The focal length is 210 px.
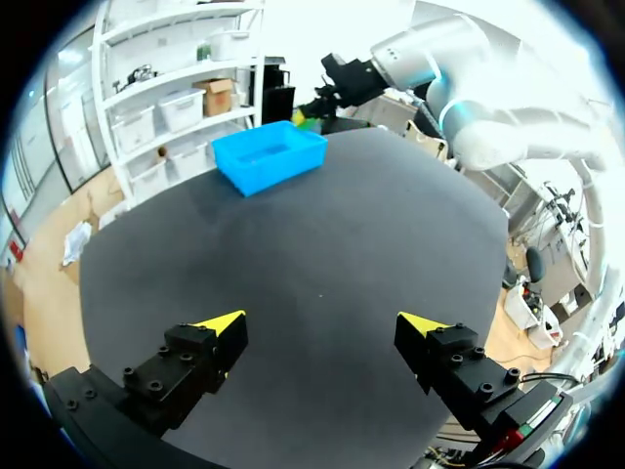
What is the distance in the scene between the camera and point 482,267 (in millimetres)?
363

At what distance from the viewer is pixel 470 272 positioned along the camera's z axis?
1.144 feet

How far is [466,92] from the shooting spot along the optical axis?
173 millimetres

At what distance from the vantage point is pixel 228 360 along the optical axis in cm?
8.5

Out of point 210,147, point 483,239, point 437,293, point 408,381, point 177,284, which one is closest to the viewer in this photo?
point 408,381

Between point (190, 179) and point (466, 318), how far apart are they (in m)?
0.65

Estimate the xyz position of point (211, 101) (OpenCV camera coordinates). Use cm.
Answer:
(-73.6, -92.5, 100.5)

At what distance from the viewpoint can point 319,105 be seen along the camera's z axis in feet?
0.97

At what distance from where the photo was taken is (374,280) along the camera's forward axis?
308 mm

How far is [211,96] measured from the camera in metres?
0.98

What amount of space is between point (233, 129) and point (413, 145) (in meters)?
1.42

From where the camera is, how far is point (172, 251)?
0.28 m

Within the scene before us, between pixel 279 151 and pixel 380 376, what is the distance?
1.790 ft

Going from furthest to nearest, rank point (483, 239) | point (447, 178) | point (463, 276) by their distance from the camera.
point (447, 178) > point (483, 239) > point (463, 276)

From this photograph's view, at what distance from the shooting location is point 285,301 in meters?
0.27

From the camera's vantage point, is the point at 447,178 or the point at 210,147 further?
the point at 210,147

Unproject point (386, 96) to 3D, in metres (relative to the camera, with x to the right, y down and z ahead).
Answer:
(0.805, -1.773, 2.017)

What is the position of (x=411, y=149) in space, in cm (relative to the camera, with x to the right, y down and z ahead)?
(36.3, -36.2, 71.5)

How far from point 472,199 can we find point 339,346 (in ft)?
2.11

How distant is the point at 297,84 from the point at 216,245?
2.27m

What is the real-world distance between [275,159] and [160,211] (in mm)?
266

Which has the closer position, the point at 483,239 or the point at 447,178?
the point at 483,239
